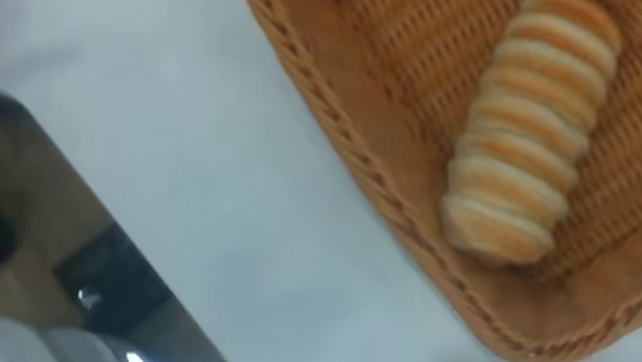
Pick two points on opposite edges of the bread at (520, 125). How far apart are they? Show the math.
Real size: about 6.2 cm
Endpoints: (469, 108), (587, 148)
Size in the image = sqrt((587 - 469)^2 + (148 - 108)^2) = 125 px
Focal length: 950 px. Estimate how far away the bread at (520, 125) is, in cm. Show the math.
Distance = focal length * real size / size in the image = 950 * 6.2 / 125 = 47.1 cm
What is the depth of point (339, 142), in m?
0.444
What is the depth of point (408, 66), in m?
0.524
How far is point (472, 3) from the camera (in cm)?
52.3
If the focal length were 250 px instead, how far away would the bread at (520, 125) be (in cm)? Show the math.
Distance = focal length * real size / size in the image = 250 * 6.2 / 125 = 12.4 cm
